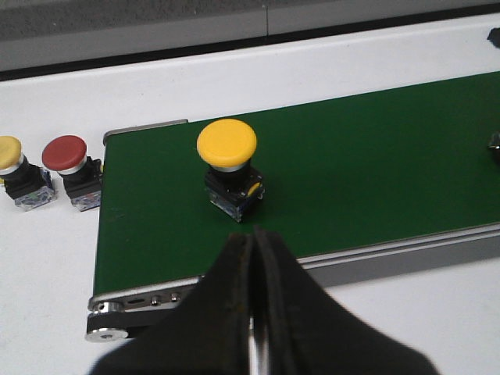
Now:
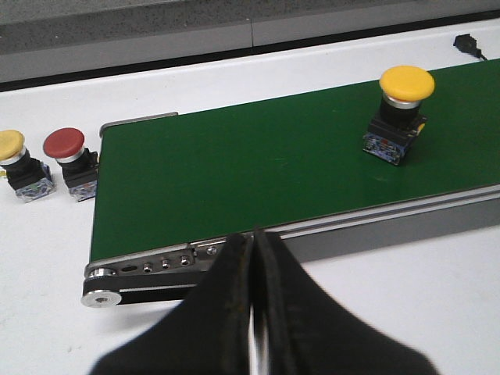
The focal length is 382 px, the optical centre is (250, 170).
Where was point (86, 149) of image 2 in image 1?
[88, 158]
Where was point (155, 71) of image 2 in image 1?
[162, 61]
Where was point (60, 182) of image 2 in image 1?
[61, 188]
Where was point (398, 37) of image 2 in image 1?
[426, 28]
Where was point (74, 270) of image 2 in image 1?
[78, 289]
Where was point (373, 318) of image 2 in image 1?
hidden
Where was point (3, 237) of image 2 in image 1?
[2, 248]
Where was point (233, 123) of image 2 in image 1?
hidden
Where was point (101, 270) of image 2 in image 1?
[106, 304]
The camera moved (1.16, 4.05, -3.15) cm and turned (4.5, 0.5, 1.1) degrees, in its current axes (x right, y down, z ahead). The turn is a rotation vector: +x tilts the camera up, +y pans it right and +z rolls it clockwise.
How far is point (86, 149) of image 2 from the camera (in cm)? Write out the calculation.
In image 1: (88, 158)
Lens distortion: small
Without the rotation = (88, 158) rotated by (-4.5, -0.5, -1.1) degrees = (84, 191)
Shift in y = 191 - 149 = 42 px
Pixels from centre = 191 - 170 = 21 px
Depth = (focal length * move down - pixels from centre * move ahead) / shift = (382 * 4.05 - 21 * (-3.15)) / 42 = (1547.1 - (-66.15)) / 42 = 1613.25 / 42 = 38.4 cm
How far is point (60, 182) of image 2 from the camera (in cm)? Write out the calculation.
In image 1: (61, 188)
Lens distortion: small
Without the rotation = (61, 188) rotated by (-4.5, -0.5, -1.1) degrees = (56, 222)
Shift in y = 222 - 182 = 40 px
Pixels from centre = 222 - 170 = 52 px
Depth = (focal length * move down - pixels from centre * move ahead) / shift = (382 * 4.05 - 52 * (-3.15)) / 40 = (1547.1 - (-163.8)) / 40 = 1710.9 / 40 = 42.8 cm
